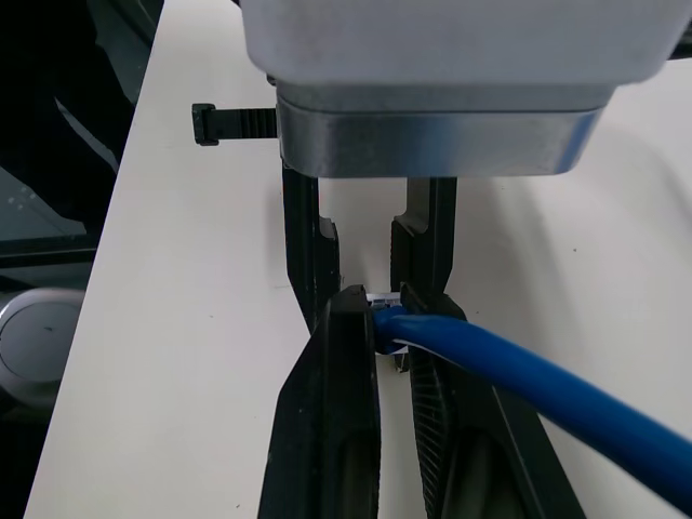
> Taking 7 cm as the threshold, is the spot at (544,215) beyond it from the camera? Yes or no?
Yes
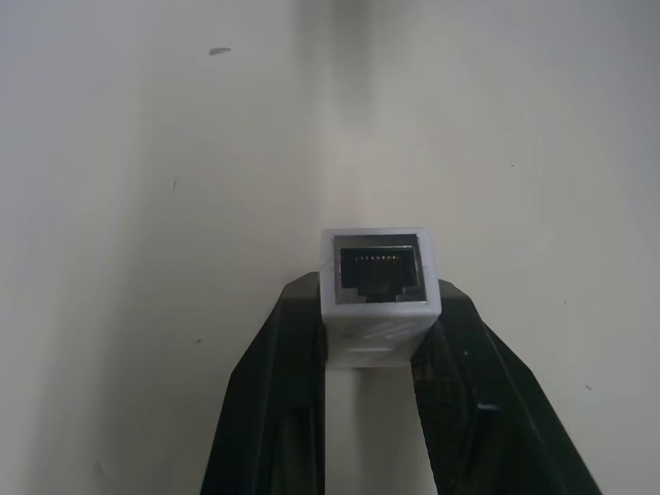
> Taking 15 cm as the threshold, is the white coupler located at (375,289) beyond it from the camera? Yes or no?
No
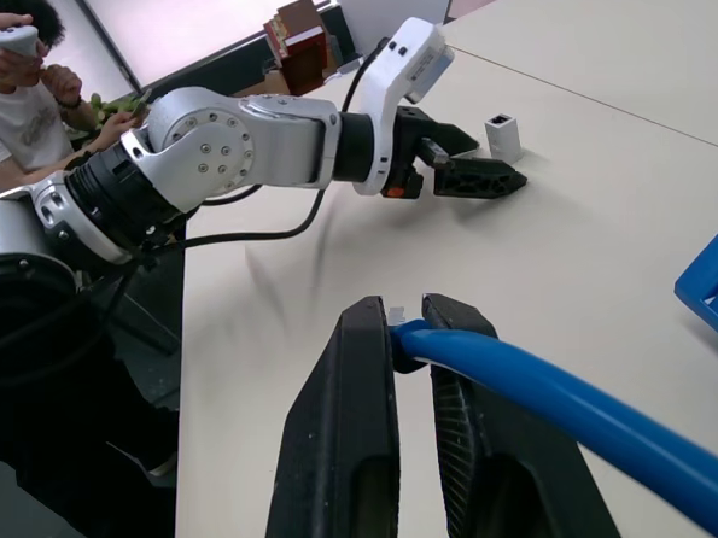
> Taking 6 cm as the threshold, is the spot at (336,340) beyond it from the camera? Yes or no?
Yes
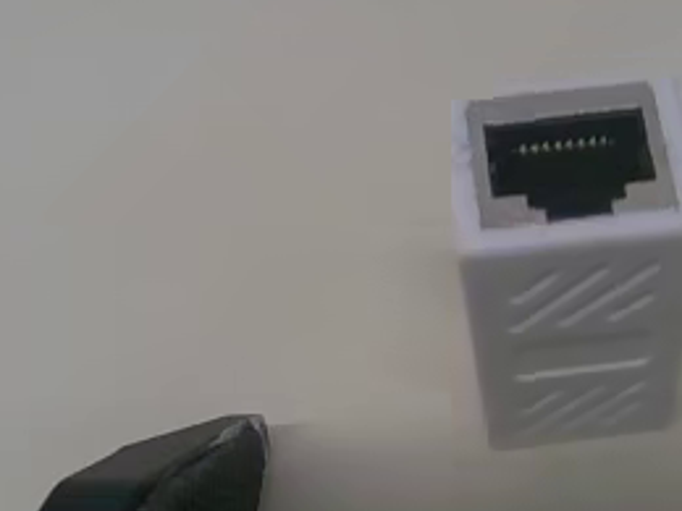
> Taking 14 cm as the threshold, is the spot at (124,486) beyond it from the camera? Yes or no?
No
